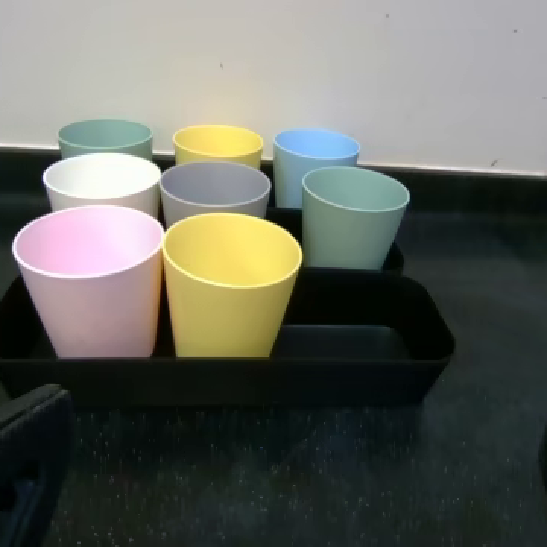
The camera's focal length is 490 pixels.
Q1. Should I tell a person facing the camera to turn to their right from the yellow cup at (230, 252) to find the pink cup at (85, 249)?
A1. yes

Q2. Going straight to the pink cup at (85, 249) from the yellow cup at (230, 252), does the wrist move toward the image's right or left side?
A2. left

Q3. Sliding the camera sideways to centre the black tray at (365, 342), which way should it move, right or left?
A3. right

